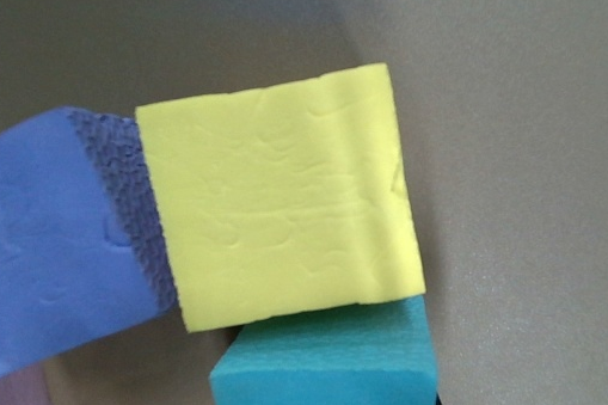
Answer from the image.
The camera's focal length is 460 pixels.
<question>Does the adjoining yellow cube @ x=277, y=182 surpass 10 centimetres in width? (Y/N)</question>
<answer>N</answer>
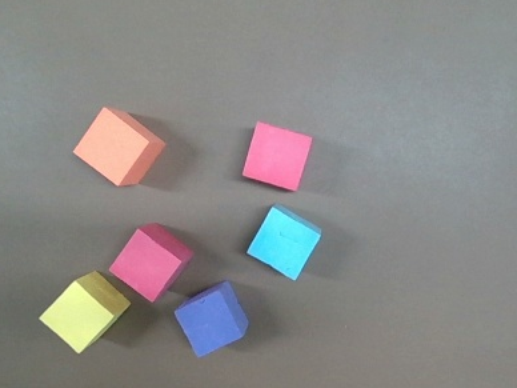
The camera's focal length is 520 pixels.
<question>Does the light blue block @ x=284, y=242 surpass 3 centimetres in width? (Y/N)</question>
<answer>Y</answer>
